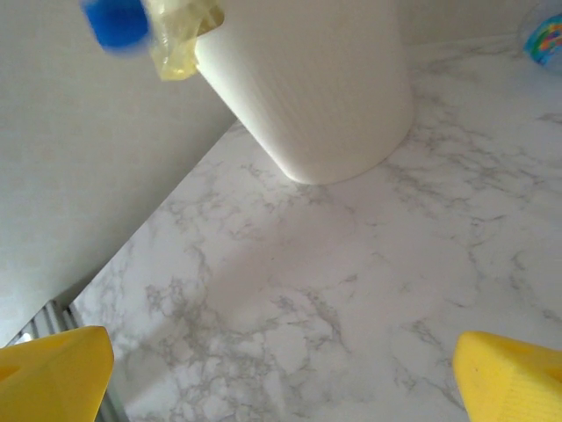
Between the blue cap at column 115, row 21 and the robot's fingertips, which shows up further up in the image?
the blue cap at column 115, row 21

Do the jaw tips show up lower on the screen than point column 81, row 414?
no

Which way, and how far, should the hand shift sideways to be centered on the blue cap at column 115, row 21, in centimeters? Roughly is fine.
left: 8 centimeters

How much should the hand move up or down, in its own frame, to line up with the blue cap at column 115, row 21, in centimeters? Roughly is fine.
up: 9 centimeters

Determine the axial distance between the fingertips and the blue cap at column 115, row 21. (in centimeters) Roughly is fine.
12 centimeters

